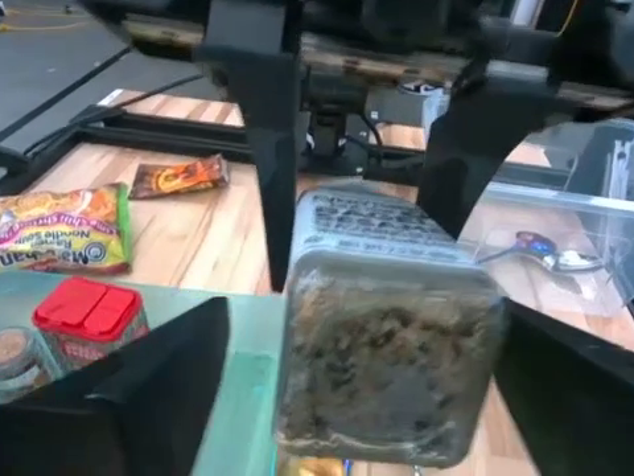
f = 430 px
[request] For alignment with the packet at (x=50, y=232), what lateral step should the arm take?
[reply] left 0.278 meters
[request] What is the projected distance from the fingertips to the packet at (x=50, y=232) along the approach direction?
[reply] 0.299 meters
